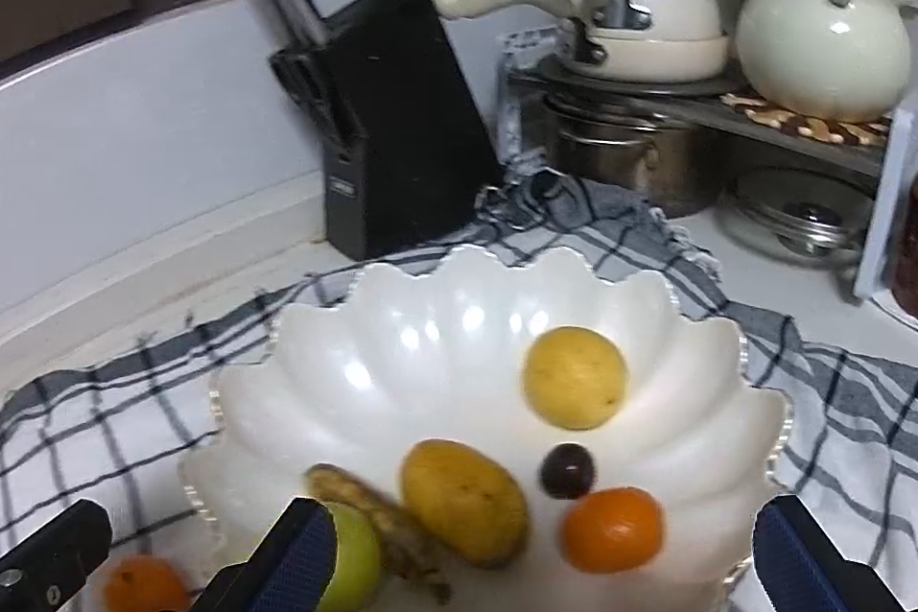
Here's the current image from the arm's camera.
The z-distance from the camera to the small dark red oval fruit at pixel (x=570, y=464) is 11.4 inches.
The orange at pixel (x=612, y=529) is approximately 1.8 inches in width.
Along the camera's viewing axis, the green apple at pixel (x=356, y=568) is 8.7 inches out.
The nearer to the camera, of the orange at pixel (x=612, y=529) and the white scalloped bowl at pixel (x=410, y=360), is the orange.
